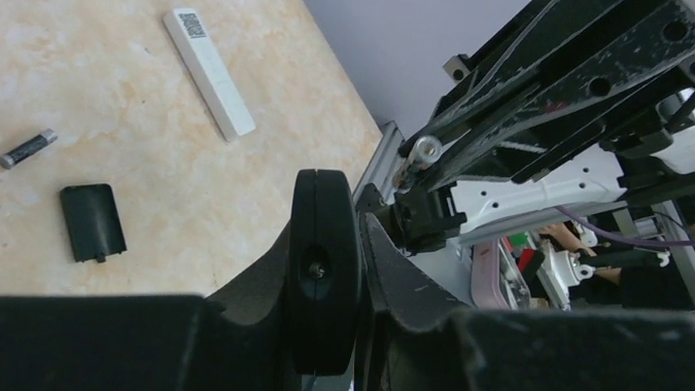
To grasp the white remote, the gripper must open about 4cm.
Physically, the white remote is about 15cm in length.
The distance separating the battery at x=7, y=160 and the white remote at x=183, y=23 is roughly 23cm.
Of the battery at x=7, y=160 and the white remote, nearest the camera position is the battery.
